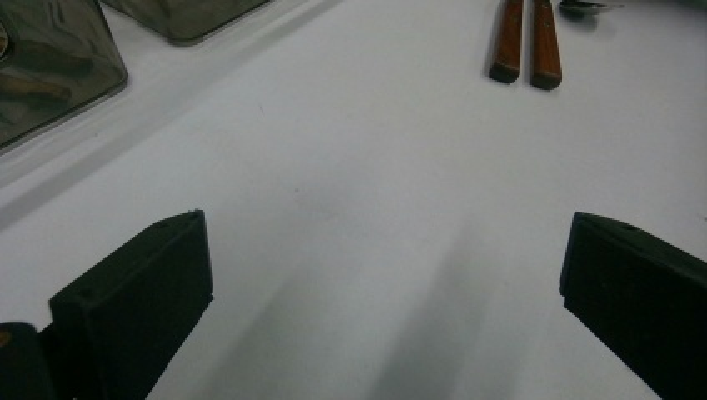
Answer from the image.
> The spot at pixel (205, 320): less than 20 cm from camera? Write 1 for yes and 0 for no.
1
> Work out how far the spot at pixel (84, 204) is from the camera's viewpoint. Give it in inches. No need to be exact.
5 in, roughly.
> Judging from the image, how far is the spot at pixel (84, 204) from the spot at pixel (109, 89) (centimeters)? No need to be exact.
That's roughly 6 cm.
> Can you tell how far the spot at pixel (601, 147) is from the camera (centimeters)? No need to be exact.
It's roughly 19 cm from the lens.
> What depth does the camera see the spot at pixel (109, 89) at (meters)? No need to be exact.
The spot at pixel (109, 89) sits about 0.16 m away.
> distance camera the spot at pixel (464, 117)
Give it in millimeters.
Around 189 mm.
